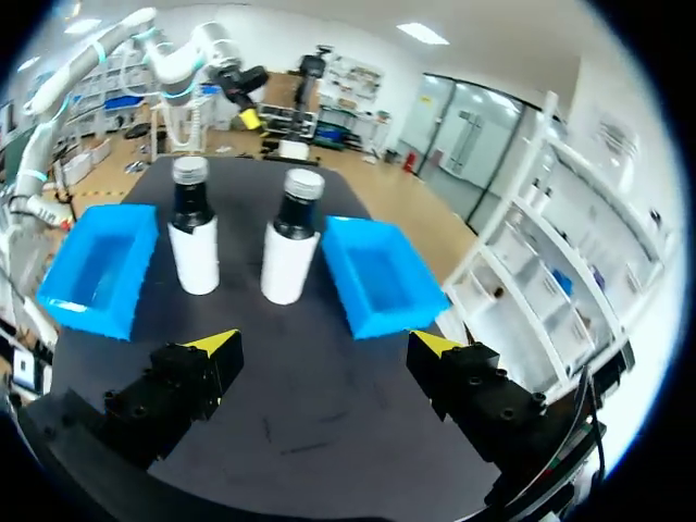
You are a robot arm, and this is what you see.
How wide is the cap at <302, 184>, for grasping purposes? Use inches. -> 1.7
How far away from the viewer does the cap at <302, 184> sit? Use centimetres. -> 23.3
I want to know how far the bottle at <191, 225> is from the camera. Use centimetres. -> 22.4
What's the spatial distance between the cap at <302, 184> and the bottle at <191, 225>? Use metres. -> 0.135
